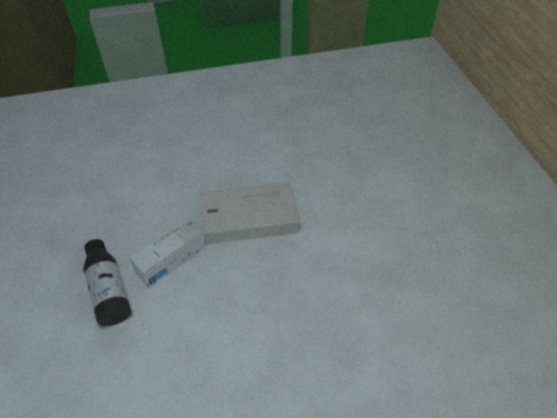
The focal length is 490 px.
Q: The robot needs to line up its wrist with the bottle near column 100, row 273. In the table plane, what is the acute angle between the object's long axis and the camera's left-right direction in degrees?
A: 65
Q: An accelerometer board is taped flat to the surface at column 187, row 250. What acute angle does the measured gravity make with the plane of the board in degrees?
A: 0
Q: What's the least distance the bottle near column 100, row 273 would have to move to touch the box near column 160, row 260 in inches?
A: 0.8
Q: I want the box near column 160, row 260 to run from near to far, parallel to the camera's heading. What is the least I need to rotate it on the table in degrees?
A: 48
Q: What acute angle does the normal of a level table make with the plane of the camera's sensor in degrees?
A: 50
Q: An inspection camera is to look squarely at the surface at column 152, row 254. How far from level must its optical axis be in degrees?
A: 90
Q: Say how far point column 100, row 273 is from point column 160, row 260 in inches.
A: 3.4
